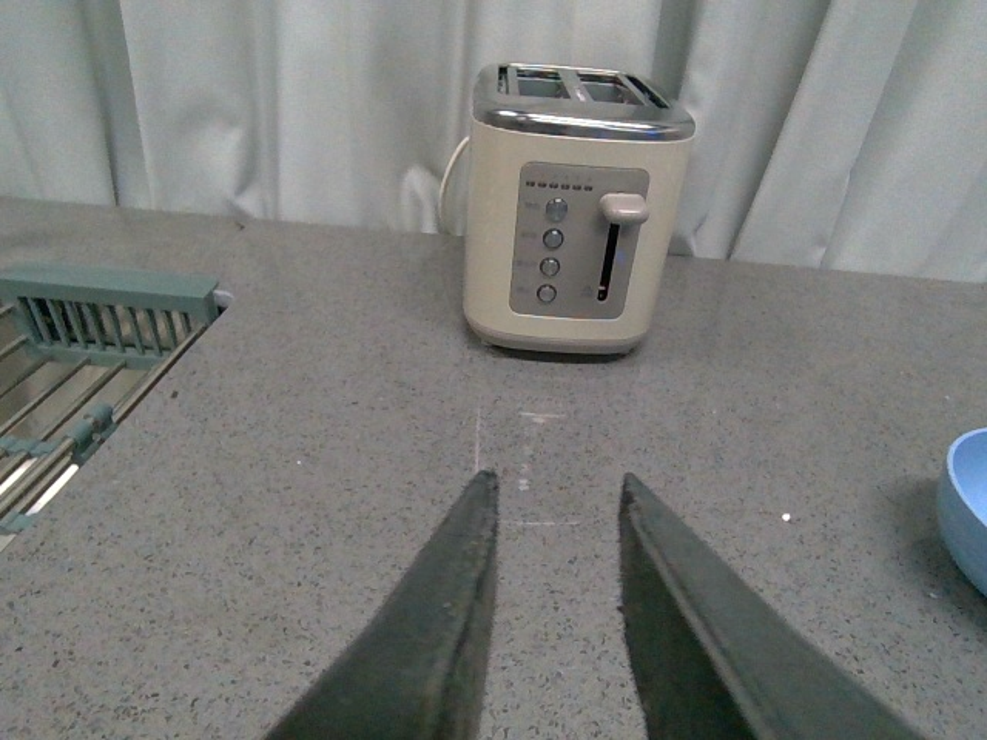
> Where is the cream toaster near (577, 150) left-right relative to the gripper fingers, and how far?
Right 4.5 cm
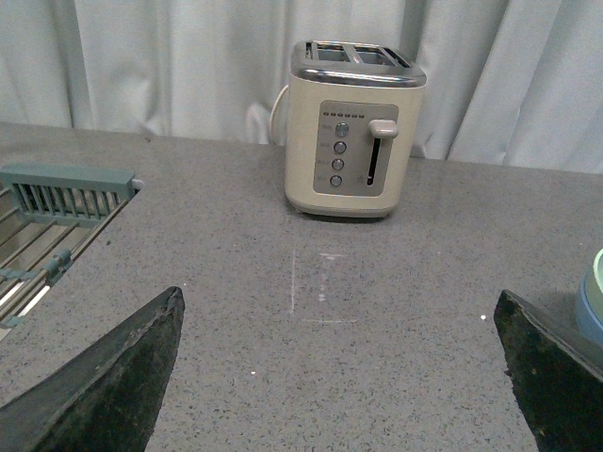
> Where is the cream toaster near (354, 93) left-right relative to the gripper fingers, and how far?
Right 4.7 cm
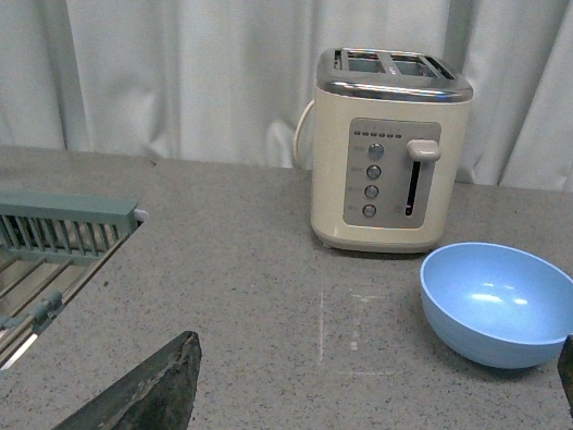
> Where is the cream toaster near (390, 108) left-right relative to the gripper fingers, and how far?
Right 4.1 cm
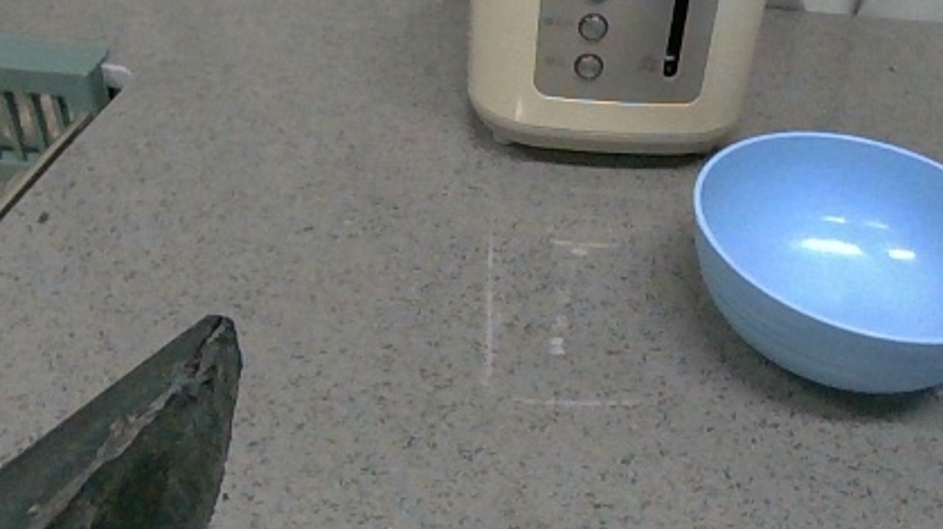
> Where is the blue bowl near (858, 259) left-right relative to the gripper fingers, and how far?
Right 15.0 cm
